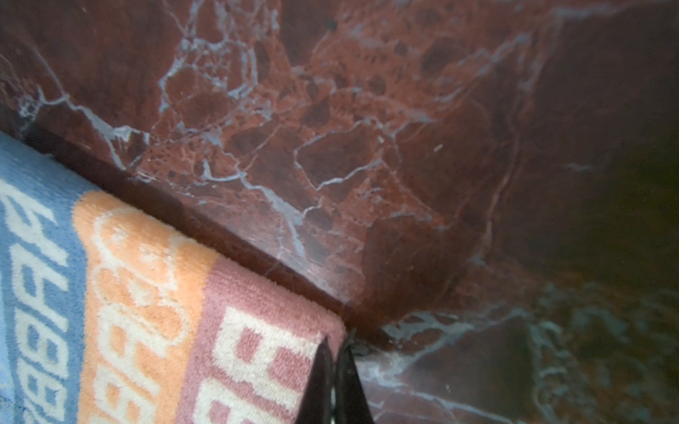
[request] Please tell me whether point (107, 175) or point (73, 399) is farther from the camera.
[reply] Point (73, 399).
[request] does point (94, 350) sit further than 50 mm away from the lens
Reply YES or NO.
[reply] YES.
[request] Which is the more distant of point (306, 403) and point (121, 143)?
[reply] Point (121, 143).
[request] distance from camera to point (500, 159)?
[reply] 71 mm.
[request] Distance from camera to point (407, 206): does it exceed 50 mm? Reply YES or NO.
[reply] YES.
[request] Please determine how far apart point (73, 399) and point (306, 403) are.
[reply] 183 mm.
